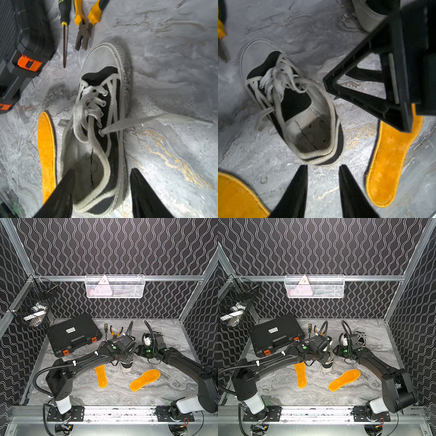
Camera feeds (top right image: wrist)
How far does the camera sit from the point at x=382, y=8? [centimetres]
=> 20.4 cm from the camera.
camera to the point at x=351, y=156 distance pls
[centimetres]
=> 23.9 cm, roughly.
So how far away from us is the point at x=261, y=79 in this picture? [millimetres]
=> Around 188 mm.
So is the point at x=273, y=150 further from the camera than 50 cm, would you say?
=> No
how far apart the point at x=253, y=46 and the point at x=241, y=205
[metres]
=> Roughly 0.265 m in a straight line.
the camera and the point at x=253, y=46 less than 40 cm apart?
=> Yes
